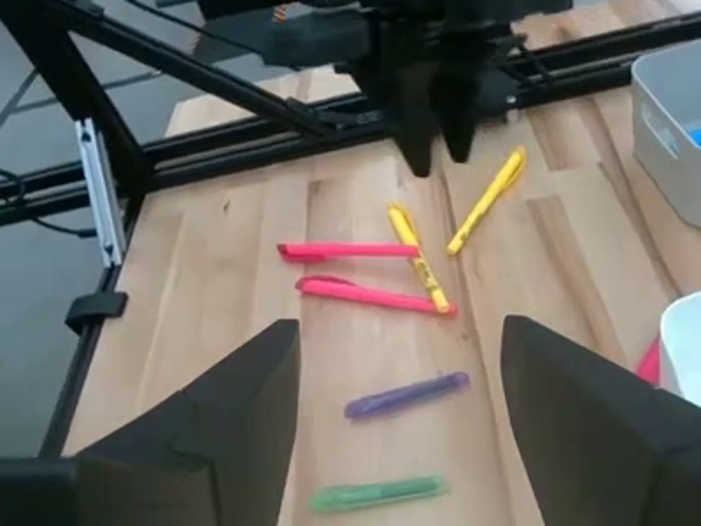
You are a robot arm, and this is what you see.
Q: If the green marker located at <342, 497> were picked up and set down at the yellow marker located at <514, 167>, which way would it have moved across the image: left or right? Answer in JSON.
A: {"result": "right"}
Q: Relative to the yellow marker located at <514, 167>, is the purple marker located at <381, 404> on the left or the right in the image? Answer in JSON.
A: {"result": "left"}
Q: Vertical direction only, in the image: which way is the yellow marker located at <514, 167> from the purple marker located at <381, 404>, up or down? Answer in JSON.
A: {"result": "up"}
